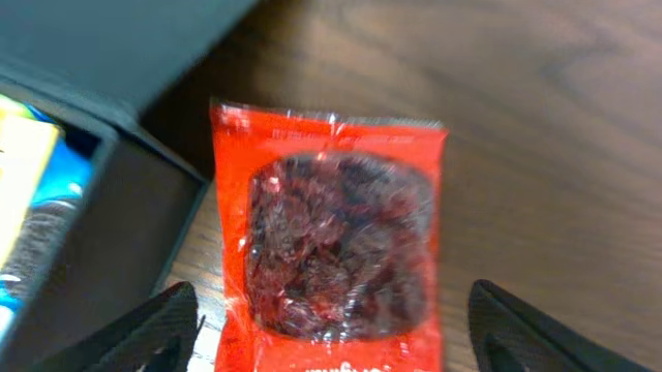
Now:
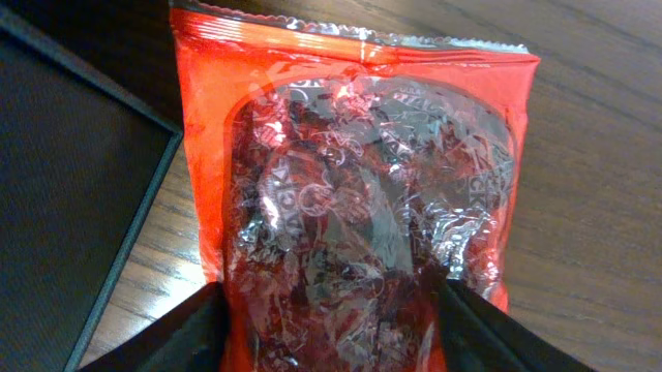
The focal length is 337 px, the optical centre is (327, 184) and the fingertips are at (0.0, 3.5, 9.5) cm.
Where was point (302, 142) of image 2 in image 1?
[292, 190]
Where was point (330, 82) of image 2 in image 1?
[311, 151]
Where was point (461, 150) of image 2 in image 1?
[397, 195]
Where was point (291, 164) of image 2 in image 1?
[284, 204]
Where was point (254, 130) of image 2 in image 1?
[266, 185]
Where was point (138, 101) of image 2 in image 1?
[190, 166]
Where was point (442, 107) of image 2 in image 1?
[383, 167]
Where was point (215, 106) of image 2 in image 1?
[240, 169]
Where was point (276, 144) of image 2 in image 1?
[276, 192]
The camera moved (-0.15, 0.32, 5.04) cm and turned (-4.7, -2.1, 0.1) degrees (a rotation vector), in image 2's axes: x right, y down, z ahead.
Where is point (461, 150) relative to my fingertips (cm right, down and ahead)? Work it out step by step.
In image 1: (397, 195)
Lens distortion: small
With the camera's turn undone = (397, 195) rotated by (4.7, 2.1, -0.1) degrees = (410, 167)
Parallax in x = 410 - 461 = -51 px
Pixels from centre = 410 - 327 = 83 px
Depth = (focal length * move right - pixels from centre * move ahead) / parallax = (337 * (-0.15) - 83 * 5.04) / (-51) = (-50.55 - 418.32) / (-51) = -468.87 / (-51) = 9.2 cm
Right of the camera = (x - centre x) * depth / focal length = (461 - 327) * 9.2 / 337 = 3.7 cm
Down from the camera = (y - centre y) * depth / focal length = (150 - 184) * 9.2 / 337 = -0.9 cm
Offset = (right, down, depth) - fingertips = (3.7, -0.9, 9.2) - (0.0, 3.5, 9.5) = (3.7, -4.4, -0.3) cm
Between the fingers? no
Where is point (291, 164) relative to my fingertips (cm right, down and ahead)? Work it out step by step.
In image 1: (284, 204)
Lens distortion: small, but the parallax is too slight for a reliable depth
Estimated depth: about 8.2 cm
Right of the camera = (x - centre x) * depth / focal length = (291 - 327) * 8.2 / 337 = -0.9 cm
Down from the camera = (y - centre y) * depth / focal length = (164 - 184) * 8.2 / 337 = -0.5 cm
Offset = (right, down, depth) - fingertips = (-0.9, -0.5, 8.2) - (0.0, 3.5, 9.5) = (-0.9, -4.0, -1.3) cm
Between the fingers? no
